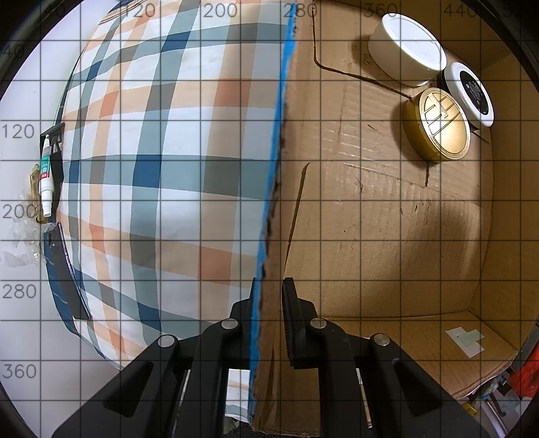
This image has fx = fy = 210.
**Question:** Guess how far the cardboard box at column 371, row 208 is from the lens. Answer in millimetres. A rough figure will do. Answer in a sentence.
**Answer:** The cardboard box at column 371, row 208 sits about 145 millimeters away.

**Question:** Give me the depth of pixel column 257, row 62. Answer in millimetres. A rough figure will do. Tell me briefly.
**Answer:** About 138 millimeters.

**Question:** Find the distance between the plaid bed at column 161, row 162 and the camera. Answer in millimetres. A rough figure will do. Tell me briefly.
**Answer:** 157 millimeters.

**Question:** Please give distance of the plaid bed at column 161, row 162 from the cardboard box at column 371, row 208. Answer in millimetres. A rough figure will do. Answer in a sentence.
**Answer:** That's roughly 178 millimeters.

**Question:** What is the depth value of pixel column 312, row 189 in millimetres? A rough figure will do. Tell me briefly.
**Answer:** Estimated at 145 millimeters.

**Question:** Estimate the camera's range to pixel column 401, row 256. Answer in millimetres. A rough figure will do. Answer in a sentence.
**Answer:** It's about 149 millimeters away.

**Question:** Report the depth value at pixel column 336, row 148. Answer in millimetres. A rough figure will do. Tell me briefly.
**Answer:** About 142 millimeters.

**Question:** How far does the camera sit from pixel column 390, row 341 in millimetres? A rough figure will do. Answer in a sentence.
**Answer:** That's 60 millimeters.

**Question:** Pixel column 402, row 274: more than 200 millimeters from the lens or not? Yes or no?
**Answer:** no

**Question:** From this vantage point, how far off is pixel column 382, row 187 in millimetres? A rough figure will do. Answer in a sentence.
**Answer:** It's 142 millimeters away.

